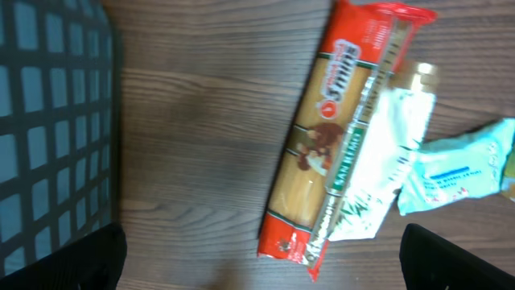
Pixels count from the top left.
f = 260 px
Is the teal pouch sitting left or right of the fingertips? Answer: Hmm, right.
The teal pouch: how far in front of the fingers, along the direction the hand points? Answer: Looks like 0.172 meters.
